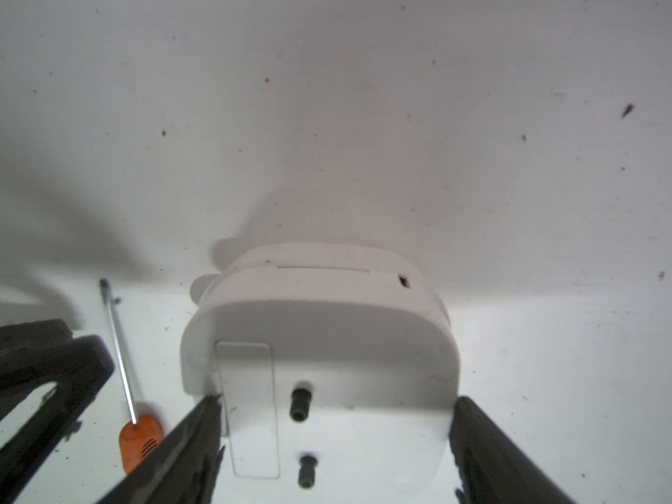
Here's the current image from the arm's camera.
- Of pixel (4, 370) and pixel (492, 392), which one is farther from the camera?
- Pixel (492, 392).
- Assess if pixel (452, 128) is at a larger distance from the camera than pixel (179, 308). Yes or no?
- No.
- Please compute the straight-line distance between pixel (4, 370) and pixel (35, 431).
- Approx. 2.1cm.
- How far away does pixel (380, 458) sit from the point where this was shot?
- Approx. 9.7cm.
